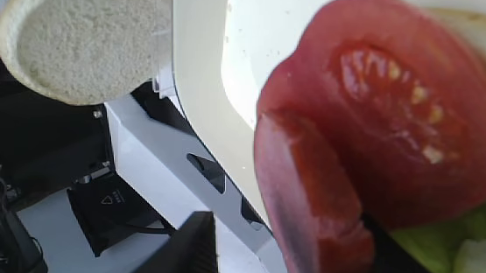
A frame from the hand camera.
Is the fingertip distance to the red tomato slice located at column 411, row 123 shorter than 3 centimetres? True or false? false
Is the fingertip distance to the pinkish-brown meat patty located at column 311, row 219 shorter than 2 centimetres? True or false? false
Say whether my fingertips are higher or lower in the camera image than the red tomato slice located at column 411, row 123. lower
